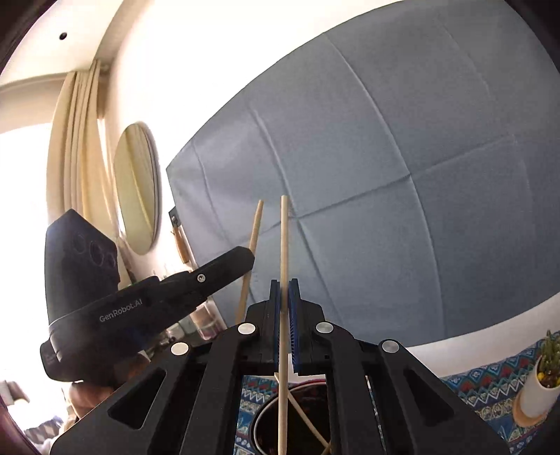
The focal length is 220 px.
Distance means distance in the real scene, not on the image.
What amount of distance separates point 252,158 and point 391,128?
26.3 centimetres

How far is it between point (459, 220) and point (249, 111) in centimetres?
42.1

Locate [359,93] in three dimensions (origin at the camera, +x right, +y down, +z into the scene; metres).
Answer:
(0.125, -0.219, 0.271)

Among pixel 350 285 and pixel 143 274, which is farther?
pixel 143 274

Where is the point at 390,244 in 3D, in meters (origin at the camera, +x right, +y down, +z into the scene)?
(0.172, 0.017, 0.303)

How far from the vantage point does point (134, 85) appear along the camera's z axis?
0.663 metres

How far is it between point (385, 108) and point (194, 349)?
1.165 feet

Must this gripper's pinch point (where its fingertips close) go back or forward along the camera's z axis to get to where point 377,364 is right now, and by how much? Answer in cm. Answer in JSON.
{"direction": "back", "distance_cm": 6.8}

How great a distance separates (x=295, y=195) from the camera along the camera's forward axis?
1.238ft

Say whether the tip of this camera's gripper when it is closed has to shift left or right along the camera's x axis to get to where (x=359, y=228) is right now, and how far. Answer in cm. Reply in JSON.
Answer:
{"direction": "right", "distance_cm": 12.5}

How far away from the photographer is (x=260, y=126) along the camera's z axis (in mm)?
382

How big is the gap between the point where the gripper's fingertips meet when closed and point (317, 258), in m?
0.260

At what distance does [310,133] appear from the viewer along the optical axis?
13.17 inches

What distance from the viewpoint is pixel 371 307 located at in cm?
34.4

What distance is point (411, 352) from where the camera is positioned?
0.308m

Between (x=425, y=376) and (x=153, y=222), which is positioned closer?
(x=425, y=376)

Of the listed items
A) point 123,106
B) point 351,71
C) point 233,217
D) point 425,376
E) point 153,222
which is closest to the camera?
point 425,376

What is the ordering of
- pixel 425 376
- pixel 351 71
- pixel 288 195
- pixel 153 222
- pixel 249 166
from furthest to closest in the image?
pixel 153 222 → pixel 249 166 → pixel 288 195 → pixel 351 71 → pixel 425 376

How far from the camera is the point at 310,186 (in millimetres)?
357

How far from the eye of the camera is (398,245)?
0.973 feet

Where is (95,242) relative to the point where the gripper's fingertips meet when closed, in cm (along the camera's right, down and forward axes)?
(-15.4, -2.9, 0.1)

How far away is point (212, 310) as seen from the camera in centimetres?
61.7

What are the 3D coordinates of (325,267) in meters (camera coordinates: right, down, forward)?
(0.082, 0.061, 0.375)

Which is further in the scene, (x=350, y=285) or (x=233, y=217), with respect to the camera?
(x=233, y=217)

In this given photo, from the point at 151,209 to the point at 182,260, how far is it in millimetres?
247

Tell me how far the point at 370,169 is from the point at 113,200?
1.309m

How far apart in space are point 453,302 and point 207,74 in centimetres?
72.4
